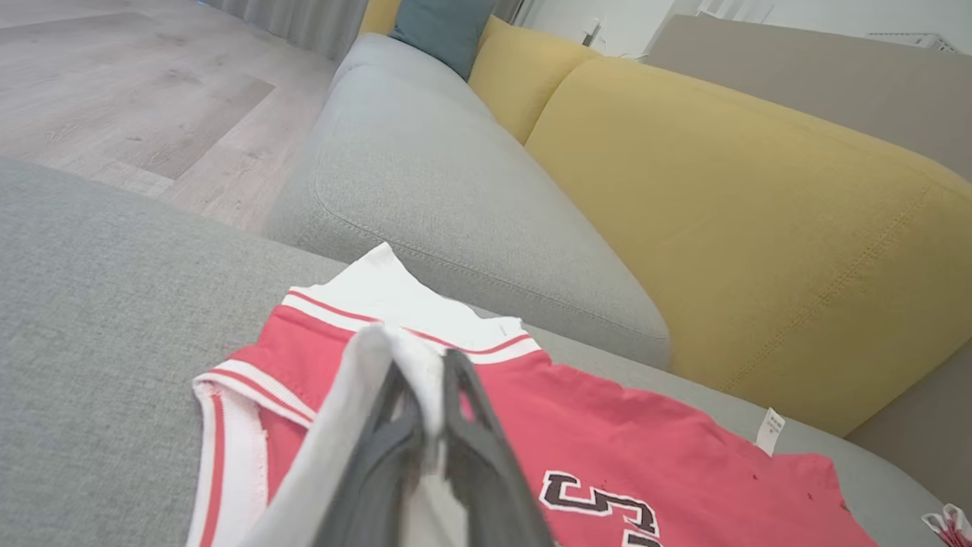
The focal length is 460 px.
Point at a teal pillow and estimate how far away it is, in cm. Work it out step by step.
Location: (443, 12)
Edges: (400, 4), (480, 32)
Span in the image = √((480 − 400)² + (32 − 4)²) = 85 px
Physical span ≈ 43.6 cm
Depth = focal length × physical span / span in the image = 460 × 43.6 / 85 = 236.0 cm
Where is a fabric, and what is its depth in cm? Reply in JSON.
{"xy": [815, 251], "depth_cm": 54.9}
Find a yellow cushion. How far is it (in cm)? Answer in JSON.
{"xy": [526, 60], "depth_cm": 170.6}
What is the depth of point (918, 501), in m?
0.44
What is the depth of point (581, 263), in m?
0.62
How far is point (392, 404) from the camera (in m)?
0.09
